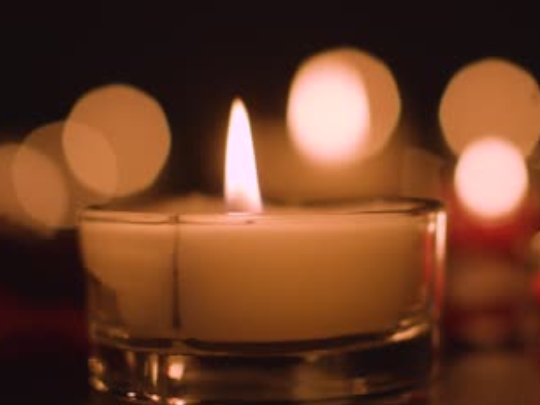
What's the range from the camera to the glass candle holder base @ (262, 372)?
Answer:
0.241 metres
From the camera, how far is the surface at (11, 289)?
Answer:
0.303 metres
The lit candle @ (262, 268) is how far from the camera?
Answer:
0.241 metres
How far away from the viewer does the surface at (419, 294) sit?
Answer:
0.256 metres
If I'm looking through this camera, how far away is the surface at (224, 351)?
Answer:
0.240 metres
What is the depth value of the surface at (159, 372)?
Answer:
0.244 metres
